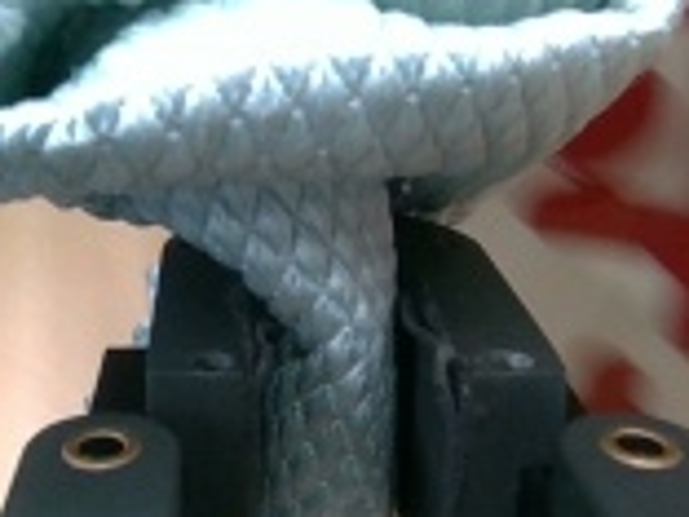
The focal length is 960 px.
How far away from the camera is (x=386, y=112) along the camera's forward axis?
0.074m

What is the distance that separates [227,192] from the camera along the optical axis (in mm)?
79

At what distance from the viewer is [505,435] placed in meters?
0.075

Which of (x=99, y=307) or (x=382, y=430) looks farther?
(x=99, y=307)

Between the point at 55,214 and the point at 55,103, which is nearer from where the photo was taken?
the point at 55,103

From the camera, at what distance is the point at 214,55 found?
71 mm

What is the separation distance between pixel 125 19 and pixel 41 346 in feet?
0.565

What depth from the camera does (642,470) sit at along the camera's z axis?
2.76 inches

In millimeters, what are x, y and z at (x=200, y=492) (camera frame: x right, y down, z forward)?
(-11, 18, 75)

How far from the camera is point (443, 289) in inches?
3.39

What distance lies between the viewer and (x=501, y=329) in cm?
8.0

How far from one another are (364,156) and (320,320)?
0.051 feet

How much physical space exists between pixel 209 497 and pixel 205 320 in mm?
14

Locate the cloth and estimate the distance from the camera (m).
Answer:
(298, 2), 0.075 m

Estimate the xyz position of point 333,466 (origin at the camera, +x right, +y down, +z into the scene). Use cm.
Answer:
(-0.1, 1.9, 8.7)

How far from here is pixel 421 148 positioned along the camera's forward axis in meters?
0.078
